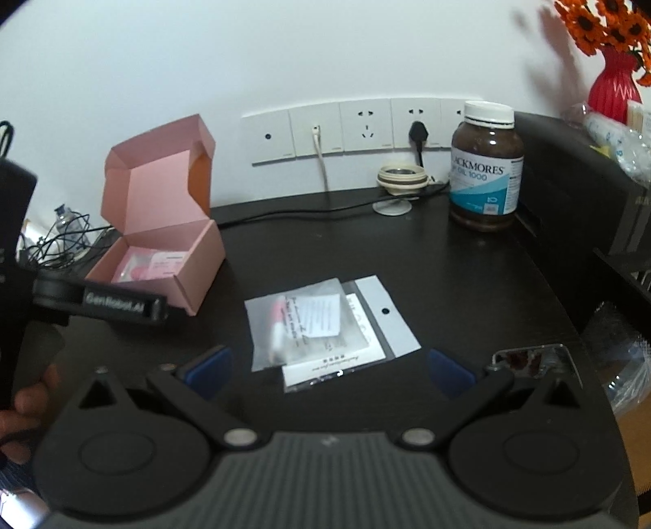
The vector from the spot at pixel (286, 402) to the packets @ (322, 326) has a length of 8 cm.
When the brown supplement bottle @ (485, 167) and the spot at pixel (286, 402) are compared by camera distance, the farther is the brown supplement bottle @ (485, 167).
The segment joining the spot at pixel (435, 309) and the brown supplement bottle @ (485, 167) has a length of 18 cm.
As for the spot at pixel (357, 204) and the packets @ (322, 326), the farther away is the spot at pixel (357, 204).
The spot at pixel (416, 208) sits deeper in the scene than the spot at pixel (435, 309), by 16 cm.
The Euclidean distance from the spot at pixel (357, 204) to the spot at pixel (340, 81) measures 21 cm.
